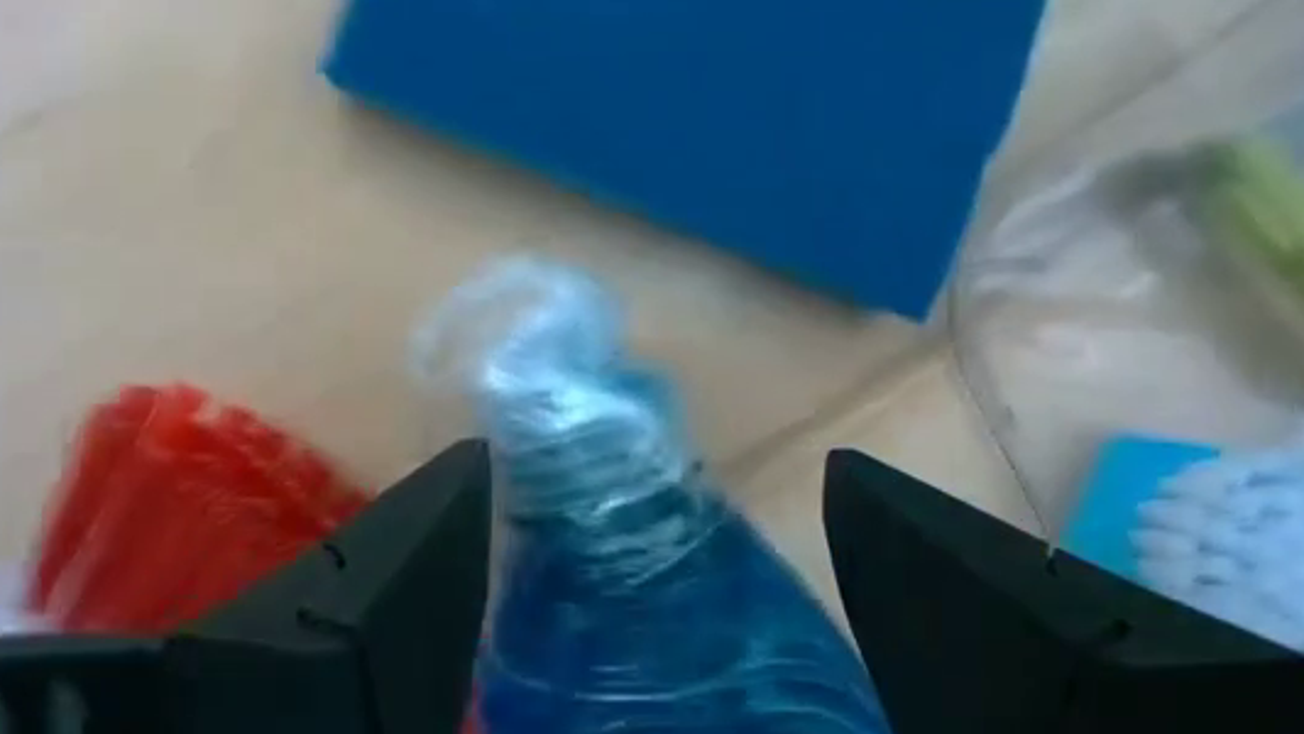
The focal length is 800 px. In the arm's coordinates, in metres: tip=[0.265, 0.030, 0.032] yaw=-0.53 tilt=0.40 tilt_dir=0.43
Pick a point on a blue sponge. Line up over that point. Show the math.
Blue sponge: at (740, 57)
Going straight down, the gripper lands at: (640, 463)
Offset right in the picture ~ 0.017 m
Offset up in the picture ~ 0.064 m
Picture right, in the arm's axes = (cos(yaw), sin(yaw)) = (cos(-0.53), sin(-0.53)) = (0.863, -0.506)
Picture up, in the arm's axes = (-sin(yaw), cos(yaw)) = (0.506, 0.863)
Move = offset right * picture right + offset up * picture up = 0.017 * (0.863, -0.506) + 0.064 * (0.506, 0.863) = (0.047, 0.047) m
Target = tip + move = (0.265, 0.030) + (0.047, 0.047) = (0.312, 0.077) m
Length of the move = sqrt(0.047**2 + 0.047**2) = 0.066 m
Lined up to begin with (within 0.02 m)? 0.066 >= 0.02, so no
